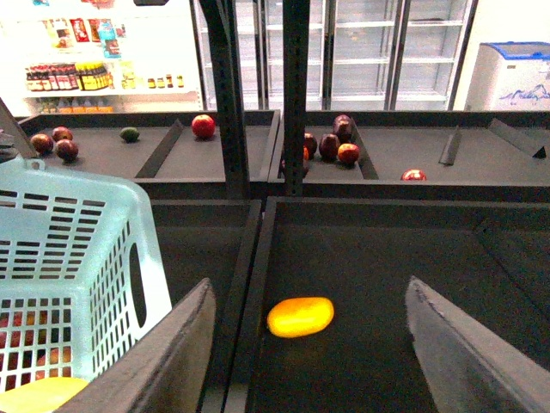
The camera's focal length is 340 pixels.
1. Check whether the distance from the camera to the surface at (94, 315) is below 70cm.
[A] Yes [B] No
A
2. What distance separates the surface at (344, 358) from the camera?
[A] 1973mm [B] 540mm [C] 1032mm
B
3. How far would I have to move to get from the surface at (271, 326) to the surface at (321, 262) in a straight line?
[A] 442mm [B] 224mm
B
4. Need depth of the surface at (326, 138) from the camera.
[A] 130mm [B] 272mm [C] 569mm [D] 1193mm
D
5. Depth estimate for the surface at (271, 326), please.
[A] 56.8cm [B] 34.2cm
A
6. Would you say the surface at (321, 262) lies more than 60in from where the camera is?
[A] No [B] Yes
A
